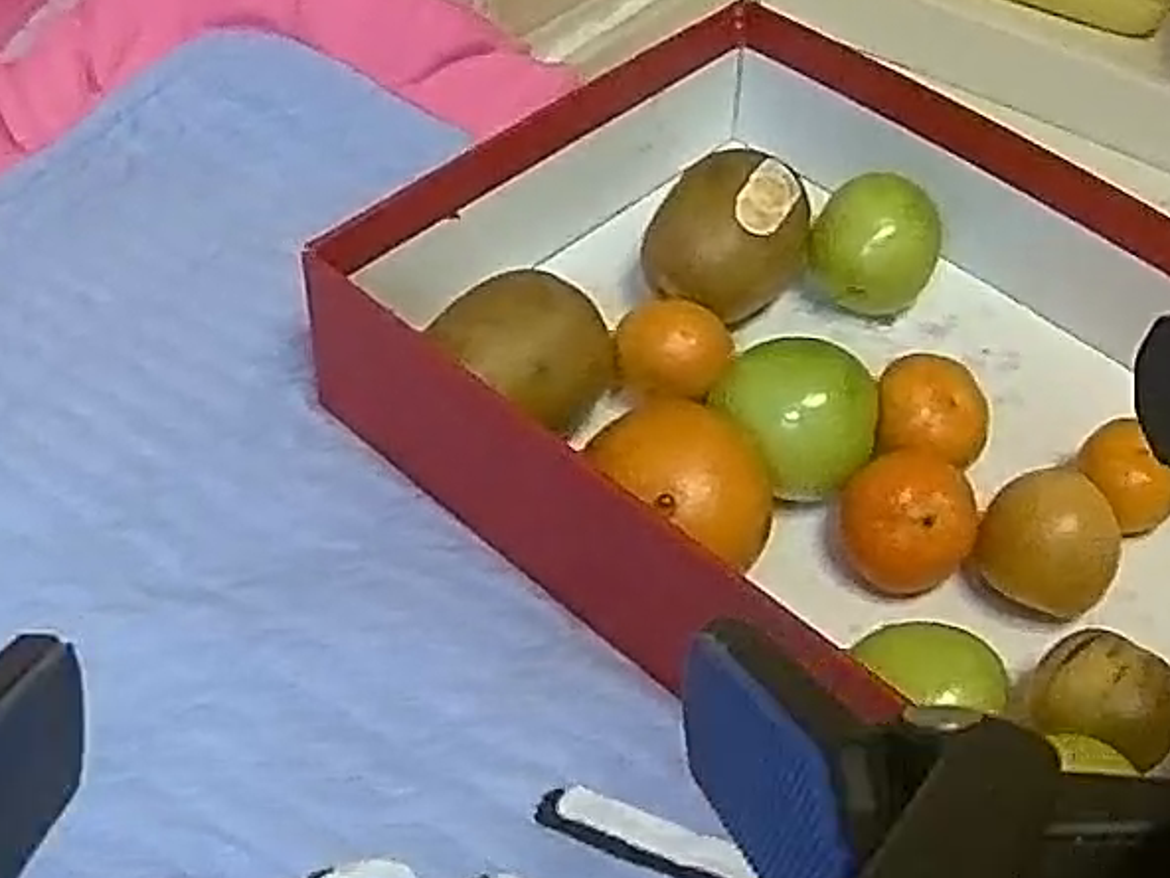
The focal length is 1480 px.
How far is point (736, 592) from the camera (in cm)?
35.0
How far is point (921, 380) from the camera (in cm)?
44.0
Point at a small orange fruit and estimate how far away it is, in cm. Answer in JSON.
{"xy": [923, 404], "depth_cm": 43.4}
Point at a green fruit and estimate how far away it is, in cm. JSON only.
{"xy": [801, 396], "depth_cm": 42.6}
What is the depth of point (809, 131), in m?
0.552
